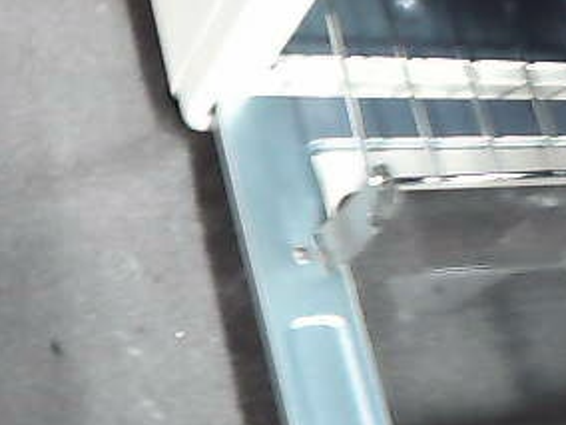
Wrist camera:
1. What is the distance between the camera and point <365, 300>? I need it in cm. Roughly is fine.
about 34cm
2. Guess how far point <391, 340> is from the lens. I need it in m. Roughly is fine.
about 0.33m
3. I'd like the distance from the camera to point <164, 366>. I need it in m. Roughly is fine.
about 0.29m
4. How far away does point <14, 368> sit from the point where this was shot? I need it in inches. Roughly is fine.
about 11in
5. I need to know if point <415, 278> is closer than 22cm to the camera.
no
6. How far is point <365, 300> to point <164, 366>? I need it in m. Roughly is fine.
about 0.08m
